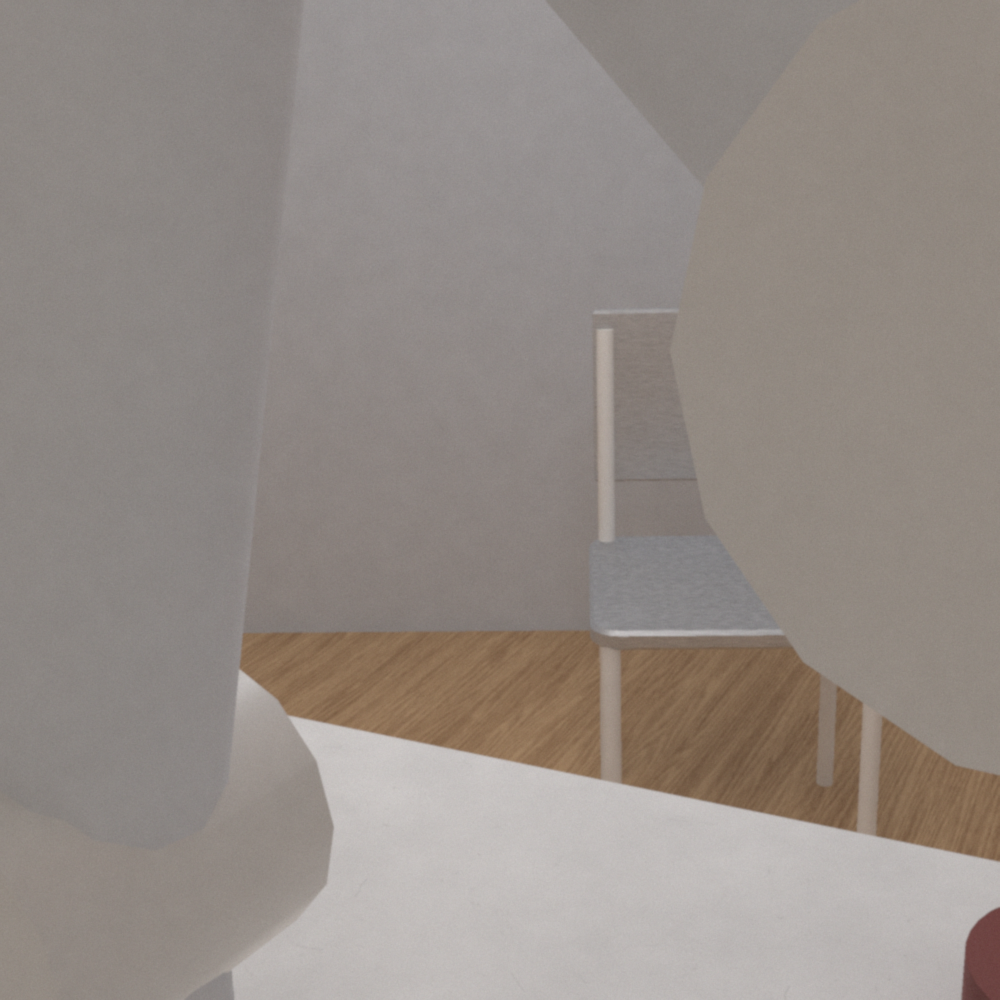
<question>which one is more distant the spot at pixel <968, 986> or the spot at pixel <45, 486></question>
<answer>It would be the spot at pixel <968, 986>.</answer>
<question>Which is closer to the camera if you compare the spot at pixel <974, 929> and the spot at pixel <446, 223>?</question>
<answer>The spot at pixel <974, 929>, I think.</answer>
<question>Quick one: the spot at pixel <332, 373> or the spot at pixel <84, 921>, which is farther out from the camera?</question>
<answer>The spot at pixel <332, 373>.</answer>
